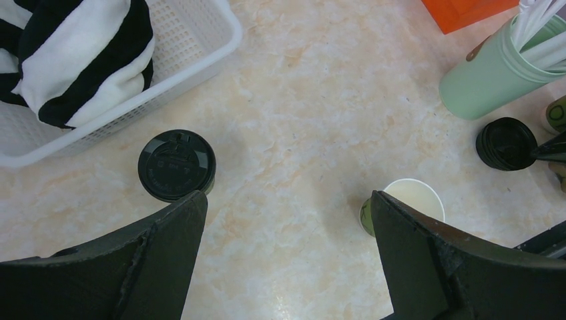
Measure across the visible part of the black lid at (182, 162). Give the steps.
True size: about 8.8 cm
Opposite edges: (139, 176), (213, 153)
Size in pixels = sqrt((213 - 139)^2 + (176 - 153)^2) = 77 px
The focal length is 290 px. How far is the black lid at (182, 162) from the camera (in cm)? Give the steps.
Depth = focal length * true size / size in pixels = 290 * 8.8 / 77 = 33.1 cm
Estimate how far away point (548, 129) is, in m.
0.536
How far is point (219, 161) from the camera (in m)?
0.462
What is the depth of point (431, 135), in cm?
51.4
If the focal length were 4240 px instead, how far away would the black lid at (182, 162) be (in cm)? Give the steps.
Depth = focal length * true size / size in pixels = 4240 * 8.8 / 77 = 484.6 cm
